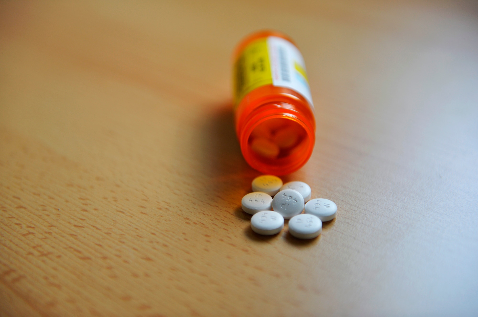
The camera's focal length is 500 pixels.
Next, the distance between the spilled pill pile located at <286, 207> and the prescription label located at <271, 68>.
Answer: 58 millimetres.
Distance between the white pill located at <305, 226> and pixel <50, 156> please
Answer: 108 millimetres.
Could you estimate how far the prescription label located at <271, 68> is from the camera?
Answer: 198 millimetres.
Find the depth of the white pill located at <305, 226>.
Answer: 165 millimetres.
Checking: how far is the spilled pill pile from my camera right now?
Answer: 173 millimetres.
